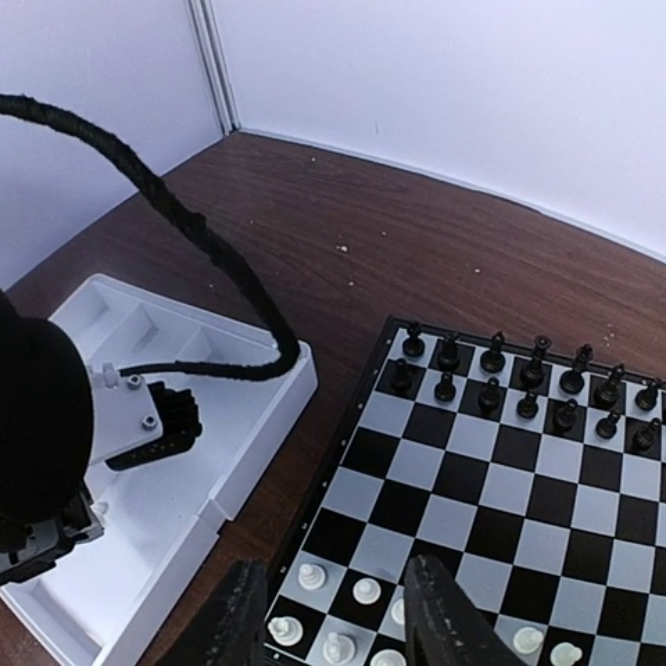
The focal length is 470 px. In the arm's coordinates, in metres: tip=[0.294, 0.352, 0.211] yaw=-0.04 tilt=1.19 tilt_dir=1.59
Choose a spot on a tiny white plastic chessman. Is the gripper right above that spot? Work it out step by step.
Tiny white plastic chessman: at (340, 648)
Spot straight below the gripper: (377, 651)
Error right in the picture ≈ -0.020 m
Error up in the picture ≈ 0.002 m
Picture right, in the arm's axes = (cos(yaw), sin(yaw)) = (cos(-0.04), sin(-0.04)) = (0.999, -0.040)
Picture up, in the arm's axes = (-sin(yaw), cos(yaw)) = (0.040, 0.999)
Move = error right × picture right + error up × picture up = -0.020 × (0.999, -0.040) + 0.002 × (0.040, 0.999) = (-0.020, 0.003) m
New position = tip + move = (0.294, 0.352) + (-0.020, 0.003) = (0.274, 0.355) m
Length of the move = √((-0.020)² + 0.003²) = 0.02022 m
Lined up (within 0.02 m)? 0.02022 ≥ 0.02, so no
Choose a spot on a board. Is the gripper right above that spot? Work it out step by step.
Board: at (572, 533)
Spot straight below the gripper: (377, 651)
Error right in the picture ≈ 0.126 m
Error up in the picture ≈ 0.057 m
Picture right, in the arm's axes = (cos(yaw), sin(yaw)) = (cos(-0.04), sin(-0.04)) = (0.999, -0.040)
Picture up, in the arm's axes = (-sin(yaw), cos(yaw)) = (0.040, 0.999)
Move = error right × picture right + error up × picture up = 0.126 × (0.999, -0.040) + 0.057 × (0.040, 0.999) = (0.128, 0.052) m
New position = tip + move = (0.294, 0.352) + (0.128, 0.052) = (0.422, 0.404) m
Length of the move = √(0.128² + 0.052²) = 0.138 m
Lined up (within 0.02 m)? 0.138 ≥ 0.02, so no
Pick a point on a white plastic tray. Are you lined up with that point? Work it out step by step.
White plastic tray: at (96, 609)
Spot straight below the gripper: (377, 651)
Error right in the picture ≈ -0.192 m
Error up in the picture ≈ 0.017 m
Picture right, in the arm's axes = (cos(yaw), sin(yaw)) = (cos(-0.04), sin(-0.04)) = (0.999, -0.040)
Picture up, in the arm's axes = (-sin(yaw), cos(yaw)) = (0.040, 0.999)
Move = error right × picture right + error up × picture up = -0.192 × (0.999, -0.040) + 0.017 × (0.040, 0.999) = (-0.191, 0.025) m
New position = tip + move = (0.294, 0.352) + (-0.191, 0.025) = (0.103, 0.377) m
Length of the move = √((-0.191)² + 0.025²) = 0.193 m
Lined up (within 0.02 m)? 0.193 ≥ 0.02, so no
